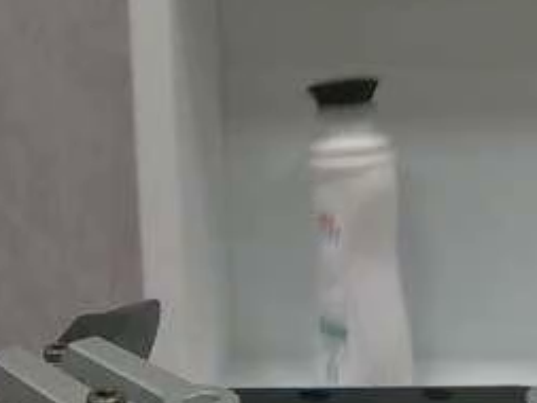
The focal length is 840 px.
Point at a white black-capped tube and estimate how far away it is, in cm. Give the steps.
Location: (351, 242)
Endpoints: (319, 235), (398, 228)
Apparent span = sqrt((398 - 319)^2 + (235 - 228)^2) = 79 px
Physical span: about 3.5 cm
Distance = focal length * physical span / apparent span = 840 * 3.5 / 79 = 37.2 cm
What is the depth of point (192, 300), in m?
0.360
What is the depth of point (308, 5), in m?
0.431
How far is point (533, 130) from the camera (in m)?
0.423
